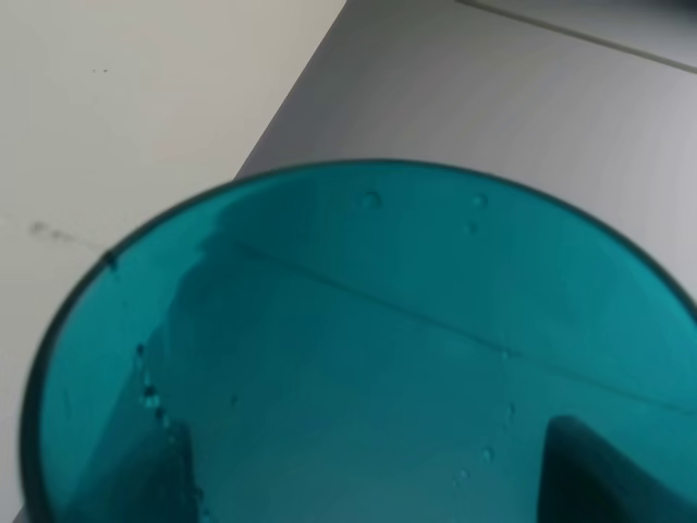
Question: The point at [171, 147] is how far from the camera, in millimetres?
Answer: 346

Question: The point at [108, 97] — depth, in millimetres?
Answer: 285

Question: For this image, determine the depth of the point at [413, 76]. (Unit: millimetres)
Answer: 634

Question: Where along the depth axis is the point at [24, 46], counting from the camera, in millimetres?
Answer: 232

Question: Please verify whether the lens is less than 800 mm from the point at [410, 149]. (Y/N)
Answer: Y.

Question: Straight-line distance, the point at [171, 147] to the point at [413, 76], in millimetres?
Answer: 349

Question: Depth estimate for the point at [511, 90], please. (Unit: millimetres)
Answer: 625

